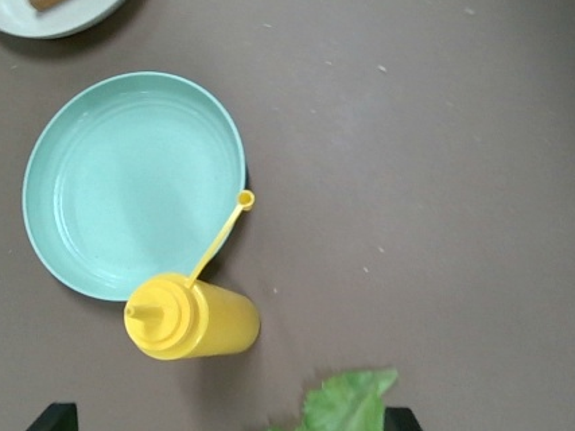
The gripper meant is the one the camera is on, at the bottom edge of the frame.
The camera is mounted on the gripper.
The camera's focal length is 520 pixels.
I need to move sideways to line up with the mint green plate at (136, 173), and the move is 10.2 cm to the left.
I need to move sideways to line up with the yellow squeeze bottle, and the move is 3.6 cm to the left.
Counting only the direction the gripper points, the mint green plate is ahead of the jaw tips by 30.2 cm.
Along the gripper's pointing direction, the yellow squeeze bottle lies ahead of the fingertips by 10.8 cm.
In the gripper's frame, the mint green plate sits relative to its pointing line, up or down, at 7.4 cm up.
